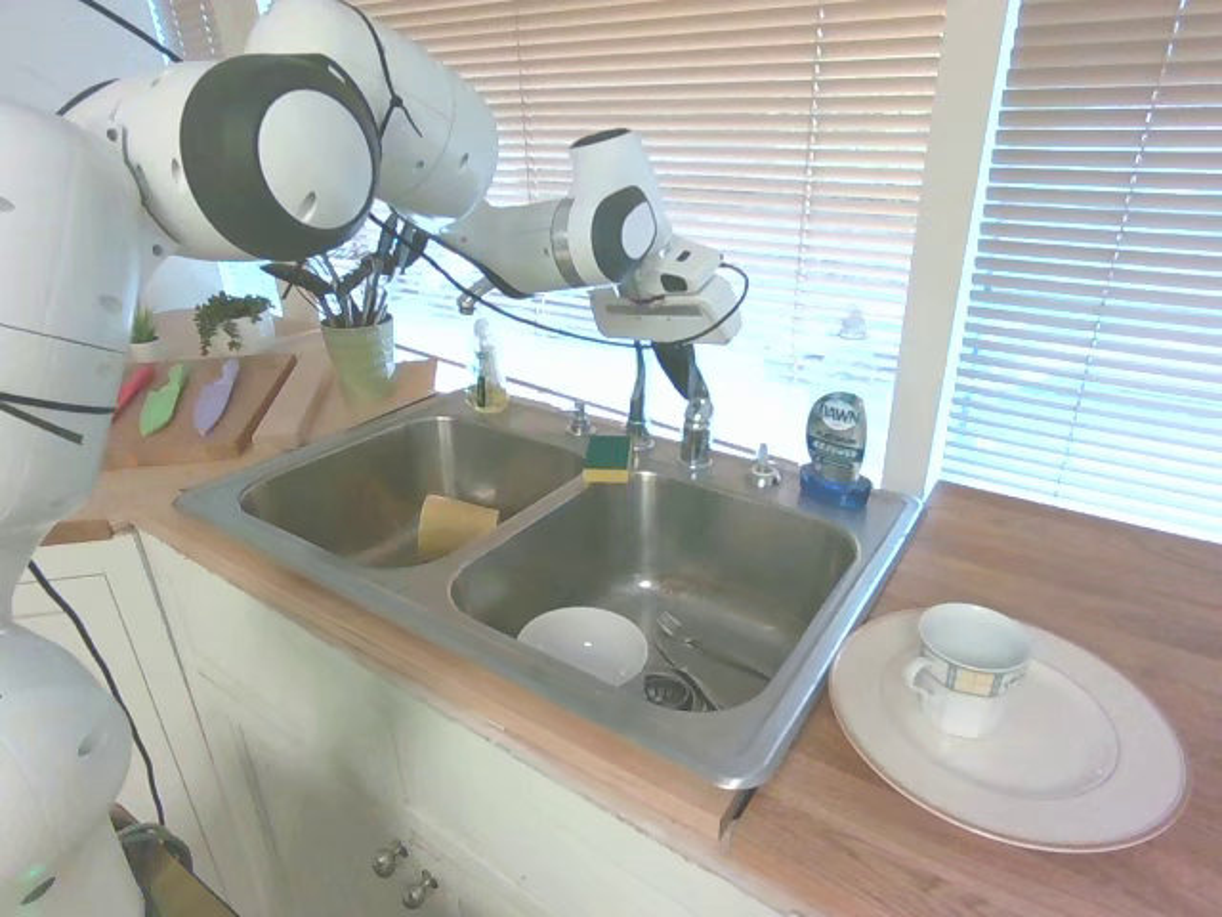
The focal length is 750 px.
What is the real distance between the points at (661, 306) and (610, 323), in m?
0.092
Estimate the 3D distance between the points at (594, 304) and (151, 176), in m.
0.595
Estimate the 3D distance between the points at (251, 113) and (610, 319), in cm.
60.9
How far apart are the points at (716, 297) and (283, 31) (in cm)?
49.7
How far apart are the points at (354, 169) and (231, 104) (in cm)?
6.3
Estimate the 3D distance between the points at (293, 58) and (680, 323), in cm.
54.9
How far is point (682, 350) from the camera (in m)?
0.915
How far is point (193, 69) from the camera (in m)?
0.384
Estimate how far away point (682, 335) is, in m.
0.887
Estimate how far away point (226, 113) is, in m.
0.357
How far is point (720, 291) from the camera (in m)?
0.830
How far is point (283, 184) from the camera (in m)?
0.374
